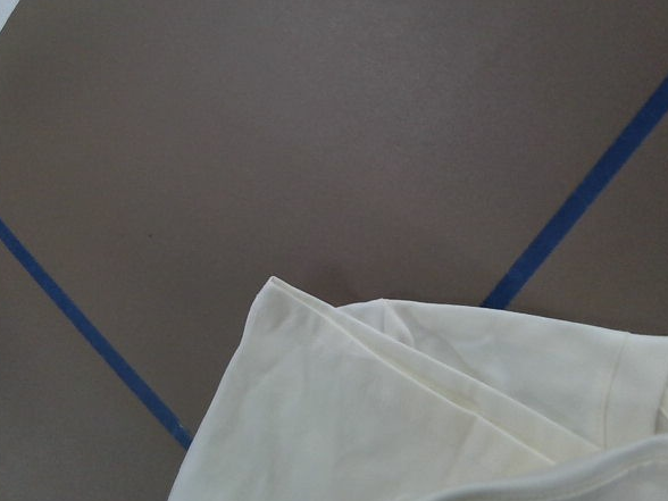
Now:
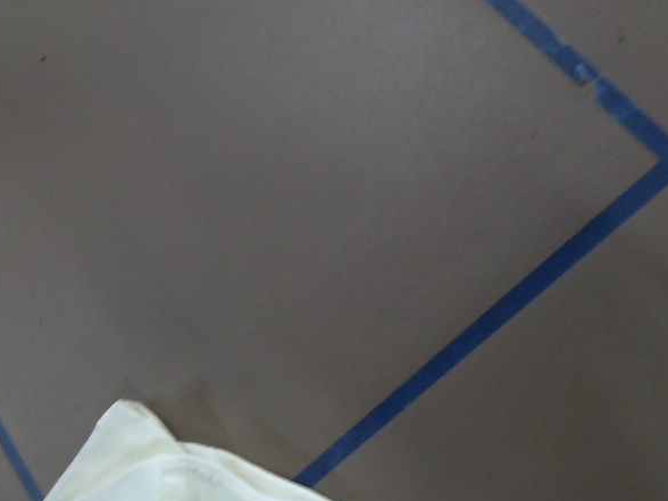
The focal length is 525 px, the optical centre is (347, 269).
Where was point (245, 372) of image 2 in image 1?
[402, 213]
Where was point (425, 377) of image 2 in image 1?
[611, 163]
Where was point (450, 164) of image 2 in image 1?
out of view
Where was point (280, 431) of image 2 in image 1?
[453, 262]
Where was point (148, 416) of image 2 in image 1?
[299, 285]
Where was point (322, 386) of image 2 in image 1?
[493, 204]
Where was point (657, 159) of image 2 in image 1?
out of view
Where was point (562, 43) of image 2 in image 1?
out of view
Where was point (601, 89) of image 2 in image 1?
out of view
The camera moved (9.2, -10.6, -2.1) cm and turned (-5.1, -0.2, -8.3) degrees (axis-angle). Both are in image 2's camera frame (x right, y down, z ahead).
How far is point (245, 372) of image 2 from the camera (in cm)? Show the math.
Same point in image 1: (402, 213)
Lens distortion: small
With the camera's turn undone = (402, 213) rotated by (5.1, 0.2, 8.3) degrees = (416, 174)
Shift in y = 174 − 372 = -198 px
Pixels from centre = 174 − 269 = -95 px
Depth = (focal length × move down − pixels from centre × move ahead) / shift = (525 × (-10.6) − (-95) × (-2.1)) / (-198) = (-5565 − 199.5) / (-198) = -5764.5 / (-198) = 29.1 cm
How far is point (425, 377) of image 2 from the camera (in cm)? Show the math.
Same point in image 1: (611, 163)
Lens distortion: small
With the camera's turn undone = (611, 163) rotated by (5.1, 0.2, 8.3) degrees = (635, 154)
Shift in y = 154 − 377 = -223 px
Pixels from centre = 154 − 269 = -115 px
Depth = (focal length × move down − pixels from centre × move ahead) / shift = (525 × (-10.6) − (-115) × (-2.1)) / (-223) = (-5565 − 241.5) / (-223) = -5806.5 / (-223) = 26.0 cm
